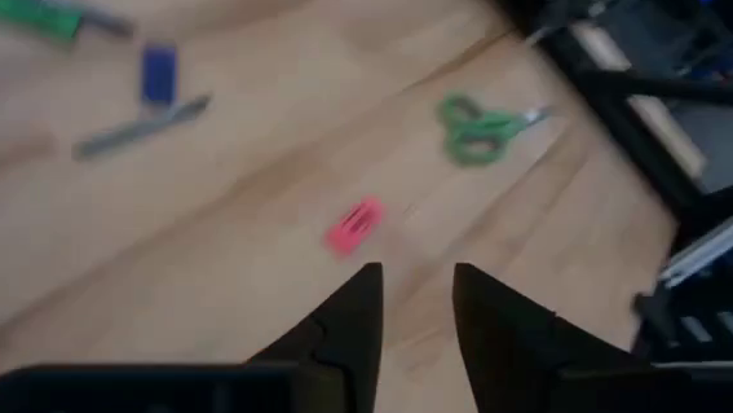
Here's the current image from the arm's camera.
Operator: Estimate the distance between the fingertips and the blue eraser at (158, 53).
A. 1.7 inches B. 3.1 inches C. 10.8 inches D. 5.8 inches
Robot: C
